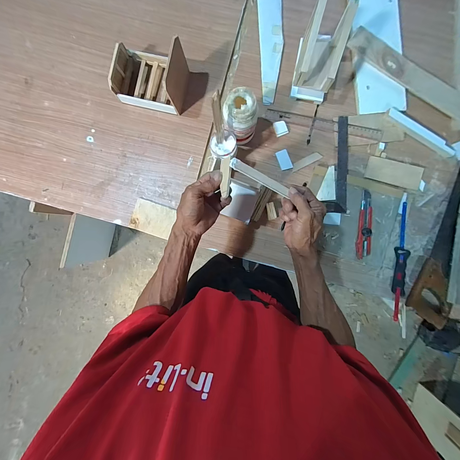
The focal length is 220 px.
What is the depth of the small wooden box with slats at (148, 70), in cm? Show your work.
Opposite edges: (108, 75), (189, 75)
Physical span across the line of sight ≈ 19.6 cm
Apparent span = 189 − 108 = 81 px
Depth = focal length × physical span / apparent span = 220 × 19.6 / 81 = 53.2 cm
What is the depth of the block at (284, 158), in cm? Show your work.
Opposite edges: (280, 150), (288, 170)
Physical span across the line of sight ≈ 5.6 cm
Apparent span = √((288 − 280)² + (170 − 150)²) = 22 px
Depth = focal length × physical span / apparent span = 220 × 5.6 / 22 = 56.0 cm
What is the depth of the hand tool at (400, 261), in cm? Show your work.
Opposite edges: (406, 201), (396, 321)
Physical span across the line of sight ≈ 31.2 cm
Apparent span = √((406 − 396)² + (321 − 201)²) = 120 px
Depth = focal length × physical span / apparent span = 220 × 31.2 / 120 = 57.2 cm
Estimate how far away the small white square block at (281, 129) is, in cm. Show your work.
Opposite edges: (277, 121), (283, 135)
Physical span across the line of sight ≈ 4.1 cm
Apparent span = √((283 − 277)² + (135 − 121)²) = 15 px
Depth = focal length × physical span / apparent span = 220 × 4.1 / 15 = 60.1 cm
